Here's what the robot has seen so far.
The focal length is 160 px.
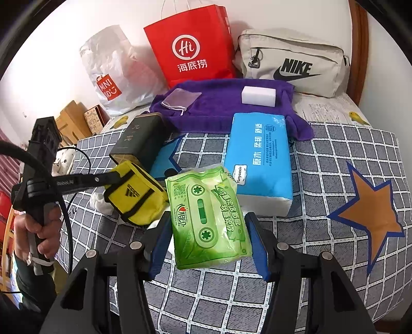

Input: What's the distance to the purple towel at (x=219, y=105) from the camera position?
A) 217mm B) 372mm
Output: B) 372mm
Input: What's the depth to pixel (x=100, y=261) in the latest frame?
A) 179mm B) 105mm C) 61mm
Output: C) 61mm
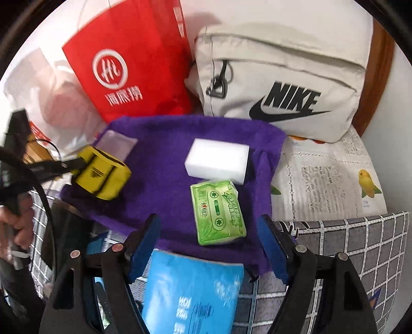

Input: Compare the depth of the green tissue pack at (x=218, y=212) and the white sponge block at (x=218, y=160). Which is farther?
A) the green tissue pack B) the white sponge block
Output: B) the white sponge block
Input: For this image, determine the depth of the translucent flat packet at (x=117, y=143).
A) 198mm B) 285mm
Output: B) 285mm
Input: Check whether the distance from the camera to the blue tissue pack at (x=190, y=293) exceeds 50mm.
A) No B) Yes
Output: B) Yes
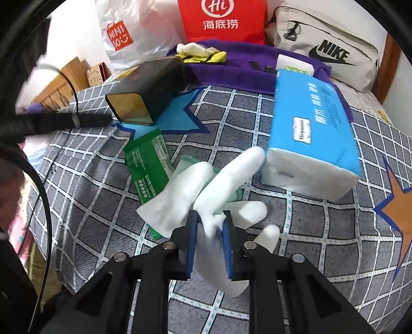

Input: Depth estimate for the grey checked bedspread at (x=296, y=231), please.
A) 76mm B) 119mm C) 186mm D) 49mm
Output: B) 119mm
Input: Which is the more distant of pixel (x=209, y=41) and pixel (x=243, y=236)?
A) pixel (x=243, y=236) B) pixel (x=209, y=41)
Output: B) pixel (x=209, y=41)
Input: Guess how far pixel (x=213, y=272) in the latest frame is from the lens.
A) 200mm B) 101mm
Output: B) 101mm
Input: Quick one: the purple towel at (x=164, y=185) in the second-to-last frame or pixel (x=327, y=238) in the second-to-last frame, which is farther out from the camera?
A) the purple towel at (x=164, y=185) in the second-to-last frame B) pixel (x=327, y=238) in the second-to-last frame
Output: A) the purple towel at (x=164, y=185) in the second-to-last frame
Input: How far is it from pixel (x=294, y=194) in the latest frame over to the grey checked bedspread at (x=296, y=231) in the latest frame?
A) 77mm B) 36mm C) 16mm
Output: B) 36mm
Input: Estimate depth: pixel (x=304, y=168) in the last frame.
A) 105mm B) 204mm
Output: A) 105mm
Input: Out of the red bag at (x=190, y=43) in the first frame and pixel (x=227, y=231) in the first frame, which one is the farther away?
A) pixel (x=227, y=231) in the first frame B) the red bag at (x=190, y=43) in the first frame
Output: B) the red bag at (x=190, y=43) in the first frame
